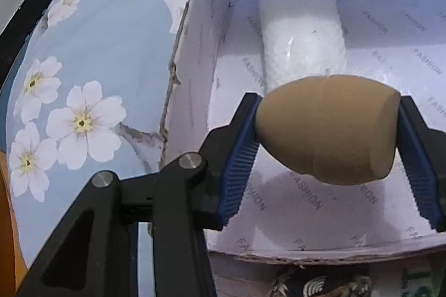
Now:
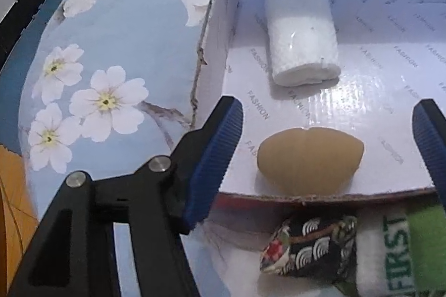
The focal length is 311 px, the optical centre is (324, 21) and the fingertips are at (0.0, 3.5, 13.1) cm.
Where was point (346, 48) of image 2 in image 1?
[357, 54]
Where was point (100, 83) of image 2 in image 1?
[76, 101]
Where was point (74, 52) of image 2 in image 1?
[52, 65]
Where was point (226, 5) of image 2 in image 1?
[212, 7]
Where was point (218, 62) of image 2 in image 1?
[202, 75]
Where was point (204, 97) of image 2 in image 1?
[180, 123]
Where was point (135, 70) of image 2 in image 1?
[112, 87]
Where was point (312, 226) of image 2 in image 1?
[316, 287]
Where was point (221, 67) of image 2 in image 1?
[208, 82]
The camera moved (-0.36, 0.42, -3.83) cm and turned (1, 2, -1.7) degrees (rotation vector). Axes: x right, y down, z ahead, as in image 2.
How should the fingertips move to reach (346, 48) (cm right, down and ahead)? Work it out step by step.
In image 1: (357, 54)
Lens distortion: small
Corrected for the turn = (357, 54) rotated by (-1, -2, 1.7) degrees = (345, 60)
Shift in y = 60 - 48 = 12 px
Pixels from centre = 60 - 21 = 39 px
Depth = (focal length * move down - pixels from centre * move ahead) / shift = (311 * 0.42 - 39 * (-3.83)) / 12 = (130.62 - (-149.37)) / 12 = 279.99 / 12 = 23.3 cm
Right of the camera = (x - centre x) * depth / focal length = (346 - 324) * 23.3 / 311 = 1.6 cm
Down from the camera = (y - centre y) * depth / focal length = (48 - 21) * 23.3 / 311 = 2.0 cm
From the fingertips = (right, down, depth) - fingertips = (1.6, 2.0, 23.3) - (0.0, 3.5, 13.1) = (1.6, -1.5, 10.2) cm
Between the fingers? no
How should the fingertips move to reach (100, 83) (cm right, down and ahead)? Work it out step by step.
In image 1: (76, 101)
Lens distortion: too large to triangulate
Depth by eye: about 18.0 cm
Right of the camera: about -16.4 cm
Down from the camera: about 4.5 cm
From the fingertips = (right, down, depth) - fingertips = (-16.4, 4.5, 18.0) - (0.0, 3.5, 13.1) = (-16.4, 1.0, 4.9) cm
Between the fingers? no
